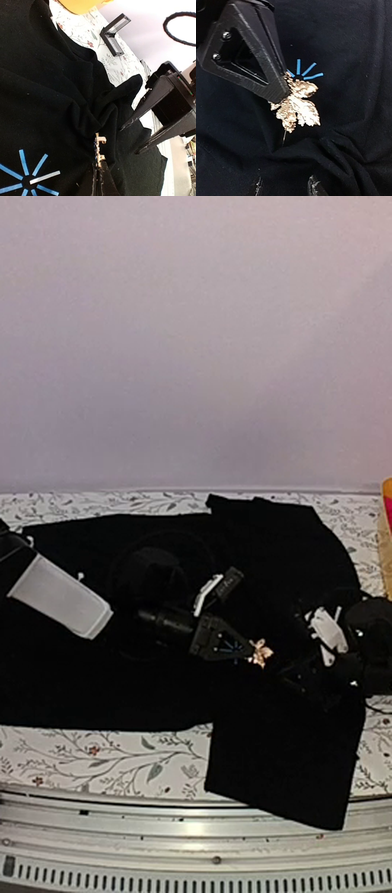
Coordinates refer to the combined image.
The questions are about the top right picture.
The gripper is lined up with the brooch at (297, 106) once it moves 0.9 cm to the right and 3.4 cm up.
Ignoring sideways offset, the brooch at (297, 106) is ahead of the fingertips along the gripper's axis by 3.8 cm.
